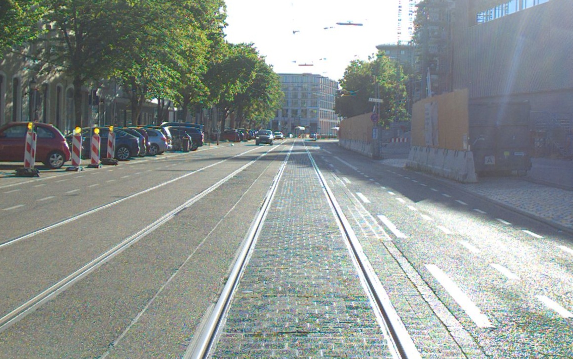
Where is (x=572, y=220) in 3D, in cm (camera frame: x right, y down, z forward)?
(556, 76, 1556)

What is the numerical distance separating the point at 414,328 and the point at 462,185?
18961mm

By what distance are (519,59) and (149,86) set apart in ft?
130

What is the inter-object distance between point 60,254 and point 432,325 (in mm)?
5000

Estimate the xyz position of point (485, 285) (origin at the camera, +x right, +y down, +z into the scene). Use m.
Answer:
(2.07, 1.05, 8.44)

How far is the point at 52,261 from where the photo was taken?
926 centimetres

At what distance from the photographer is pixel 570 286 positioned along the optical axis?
8688 mm

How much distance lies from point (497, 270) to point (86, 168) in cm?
2285

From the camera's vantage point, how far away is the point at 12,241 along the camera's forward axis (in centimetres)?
1081

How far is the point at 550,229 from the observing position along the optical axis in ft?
45.9

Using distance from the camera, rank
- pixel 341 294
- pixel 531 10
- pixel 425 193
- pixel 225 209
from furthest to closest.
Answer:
1. pixel 531 10
2. pixel 425 193
3. pixel 225 209
4. pixel 341 294

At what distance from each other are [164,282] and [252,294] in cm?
95

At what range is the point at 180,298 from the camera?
24.6ft

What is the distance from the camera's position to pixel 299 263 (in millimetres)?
9686

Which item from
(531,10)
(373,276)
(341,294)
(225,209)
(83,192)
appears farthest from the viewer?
(531,10)

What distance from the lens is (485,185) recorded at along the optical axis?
24472mm

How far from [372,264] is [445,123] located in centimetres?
2219

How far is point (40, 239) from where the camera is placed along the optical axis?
11044mm

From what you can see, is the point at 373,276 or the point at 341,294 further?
the point at 373,276

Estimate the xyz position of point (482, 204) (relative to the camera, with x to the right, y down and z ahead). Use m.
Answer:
(4.53, 0.55, 18.68)

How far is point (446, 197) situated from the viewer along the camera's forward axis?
1989cm

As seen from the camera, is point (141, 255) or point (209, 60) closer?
point (141, 255)
